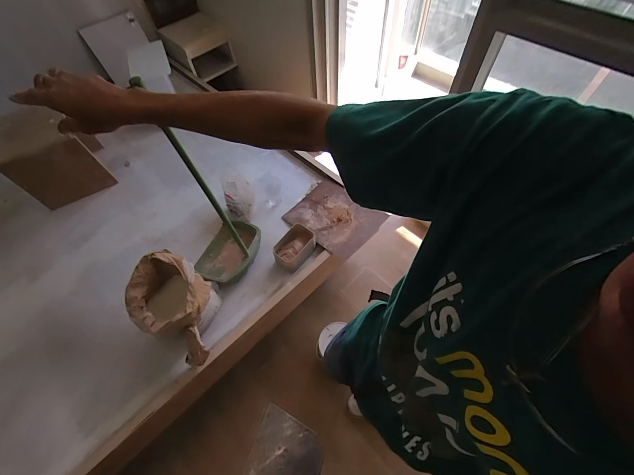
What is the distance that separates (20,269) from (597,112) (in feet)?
6.863

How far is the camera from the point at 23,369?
1.240 meters

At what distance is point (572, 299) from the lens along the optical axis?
17.2 centimetres

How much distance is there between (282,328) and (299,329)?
3.56 inches

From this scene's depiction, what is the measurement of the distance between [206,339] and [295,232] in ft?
1.723

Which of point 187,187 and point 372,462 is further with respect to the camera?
point 187,187

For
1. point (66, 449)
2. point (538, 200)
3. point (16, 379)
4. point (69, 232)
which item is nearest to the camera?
point (538, 200)

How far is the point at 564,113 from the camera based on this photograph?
0.197 meters

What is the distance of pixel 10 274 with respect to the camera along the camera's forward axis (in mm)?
1441

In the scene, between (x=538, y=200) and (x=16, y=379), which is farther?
(x=16, y=379)

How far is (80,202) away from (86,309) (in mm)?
578

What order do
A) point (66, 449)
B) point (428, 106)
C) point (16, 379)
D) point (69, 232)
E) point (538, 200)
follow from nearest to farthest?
point (538, 200)
point (428, 106)
point (66, 449)
point (16, 379)
point (69, 232)

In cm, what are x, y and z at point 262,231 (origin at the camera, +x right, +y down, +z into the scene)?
(-24.5, -2.8, 131.7)

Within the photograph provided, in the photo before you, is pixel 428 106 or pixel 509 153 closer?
pixel 509 153

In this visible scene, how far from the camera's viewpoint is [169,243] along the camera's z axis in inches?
53.47

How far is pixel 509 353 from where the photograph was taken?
206 millimetres

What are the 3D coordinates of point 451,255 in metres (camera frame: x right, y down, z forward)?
(0.119, 0.016, 0.260)

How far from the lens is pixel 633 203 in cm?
16.8

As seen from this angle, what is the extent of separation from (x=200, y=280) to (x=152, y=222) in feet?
2.198

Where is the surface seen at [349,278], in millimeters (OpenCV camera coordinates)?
(178, 223, 1612)

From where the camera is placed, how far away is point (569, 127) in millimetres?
195

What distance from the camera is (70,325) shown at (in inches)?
52.02

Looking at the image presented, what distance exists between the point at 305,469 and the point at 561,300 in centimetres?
38.6
